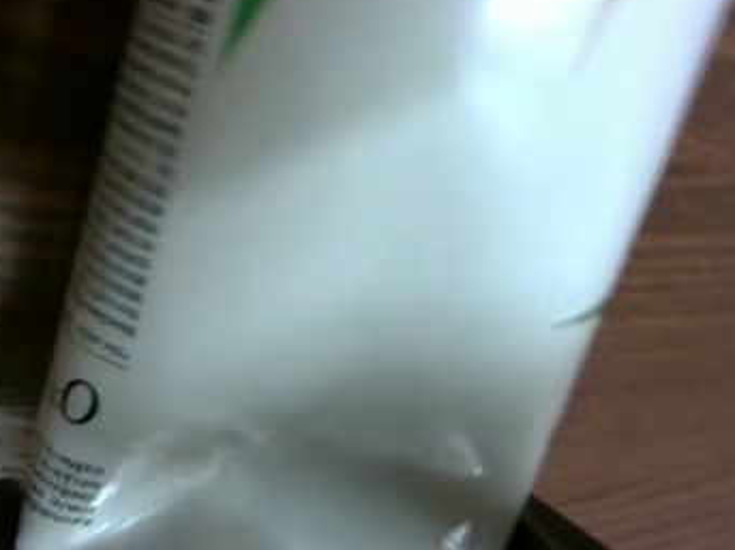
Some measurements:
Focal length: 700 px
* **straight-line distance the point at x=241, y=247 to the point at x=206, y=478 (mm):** 29
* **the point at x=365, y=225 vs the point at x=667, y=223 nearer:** point at x=365, y=225
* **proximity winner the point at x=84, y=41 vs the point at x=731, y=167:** point at x=84, y=41
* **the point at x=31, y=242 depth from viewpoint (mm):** 92
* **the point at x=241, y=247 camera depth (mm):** 76
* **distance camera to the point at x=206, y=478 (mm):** 82
